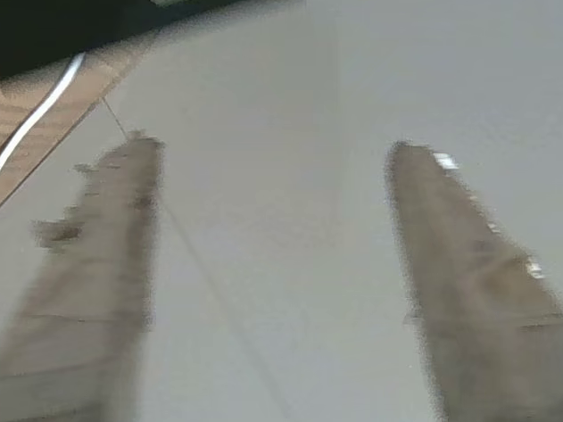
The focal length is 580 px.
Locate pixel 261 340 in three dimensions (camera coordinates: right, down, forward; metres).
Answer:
(-0.017, 0.102, 0.457)

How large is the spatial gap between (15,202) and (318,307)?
329 millimetres

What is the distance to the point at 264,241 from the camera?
45.8cm

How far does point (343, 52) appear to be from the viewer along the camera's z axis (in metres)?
0.437

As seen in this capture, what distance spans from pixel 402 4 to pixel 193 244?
0.247m

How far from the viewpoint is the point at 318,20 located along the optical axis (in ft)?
1.461

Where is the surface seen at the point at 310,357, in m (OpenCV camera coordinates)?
(0.020, 0.110, 0.442)

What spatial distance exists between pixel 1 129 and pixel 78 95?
0.073m

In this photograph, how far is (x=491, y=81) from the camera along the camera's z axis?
0.401 meters

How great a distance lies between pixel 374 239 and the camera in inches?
16.83

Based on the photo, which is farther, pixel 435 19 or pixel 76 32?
pixel 435 19

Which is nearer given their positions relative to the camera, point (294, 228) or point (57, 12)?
point (57, 12)

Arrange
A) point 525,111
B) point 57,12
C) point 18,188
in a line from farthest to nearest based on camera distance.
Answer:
point 18,188
point 525,111
point 57,12

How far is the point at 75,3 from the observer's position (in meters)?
0.246

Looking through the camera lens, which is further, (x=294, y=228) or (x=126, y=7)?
(x=294, y=228)

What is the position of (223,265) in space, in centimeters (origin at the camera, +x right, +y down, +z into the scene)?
(-4.9, 4.4, 47.1)

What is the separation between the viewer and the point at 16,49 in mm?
246

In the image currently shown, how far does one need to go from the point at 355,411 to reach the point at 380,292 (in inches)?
3.52

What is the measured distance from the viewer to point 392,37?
42.4 centimetres

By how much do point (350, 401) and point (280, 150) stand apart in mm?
196

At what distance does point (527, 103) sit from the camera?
39.4cm

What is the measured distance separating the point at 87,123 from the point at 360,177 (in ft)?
0.875

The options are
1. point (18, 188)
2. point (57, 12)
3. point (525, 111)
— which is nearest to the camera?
point (57, 12)
